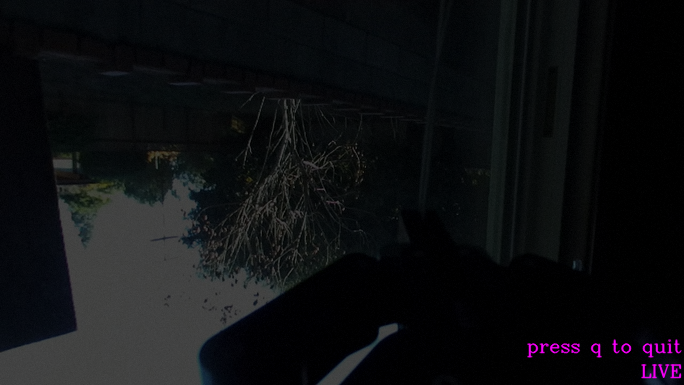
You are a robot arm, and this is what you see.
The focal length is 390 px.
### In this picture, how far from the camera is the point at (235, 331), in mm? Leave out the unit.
92

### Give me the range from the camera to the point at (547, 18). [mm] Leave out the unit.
582

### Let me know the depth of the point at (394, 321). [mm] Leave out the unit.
125

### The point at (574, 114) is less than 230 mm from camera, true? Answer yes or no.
No.

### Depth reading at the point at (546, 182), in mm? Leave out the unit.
605

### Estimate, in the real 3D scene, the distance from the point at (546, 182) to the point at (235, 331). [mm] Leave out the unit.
615

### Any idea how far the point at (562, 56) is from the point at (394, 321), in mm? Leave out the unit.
602

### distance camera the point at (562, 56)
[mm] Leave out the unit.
582

